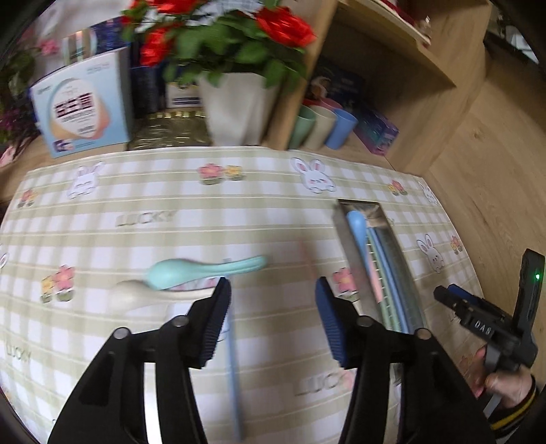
The picture puts the mint spoon at column 201, row 271 at a depth of 23.2 cm.
From the lens, point column 337, row 325 is about 7.8 cm away.
As the crow flies, point column 337, row 325 to the cream spoon at column 136, row 297 is 23.0 cm.
